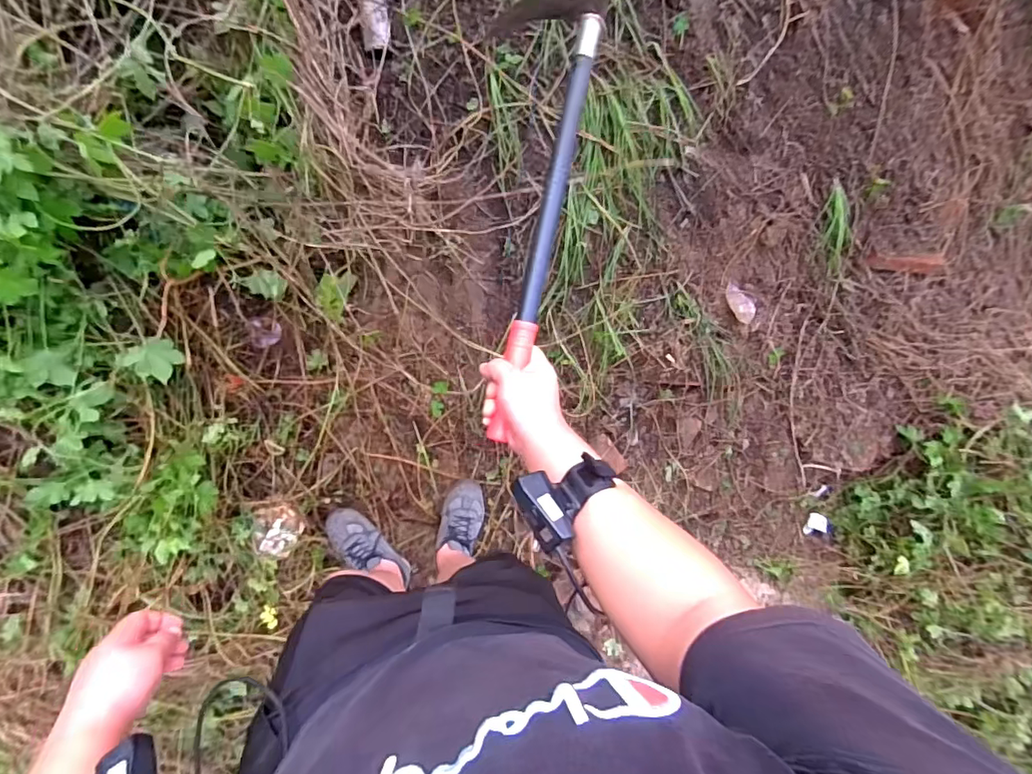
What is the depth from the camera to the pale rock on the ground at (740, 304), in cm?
130.3
